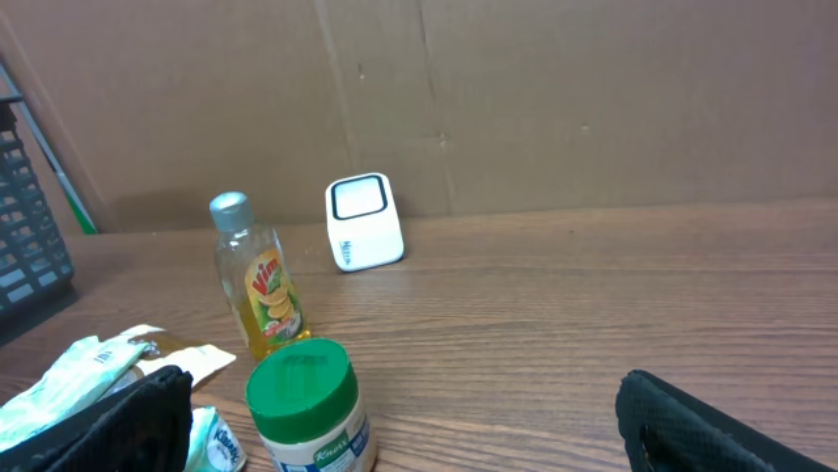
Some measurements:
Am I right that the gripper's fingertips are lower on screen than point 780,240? yes
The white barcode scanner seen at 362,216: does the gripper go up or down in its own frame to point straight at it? down
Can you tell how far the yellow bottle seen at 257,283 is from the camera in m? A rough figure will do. 0.37
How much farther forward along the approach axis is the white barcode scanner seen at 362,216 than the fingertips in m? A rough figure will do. 0.42
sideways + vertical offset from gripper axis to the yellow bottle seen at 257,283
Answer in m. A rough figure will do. 0.14 left; 0.12 down
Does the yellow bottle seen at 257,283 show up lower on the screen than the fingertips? no
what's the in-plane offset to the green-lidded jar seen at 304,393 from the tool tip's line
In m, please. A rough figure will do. 0.07 left; 0.12 down
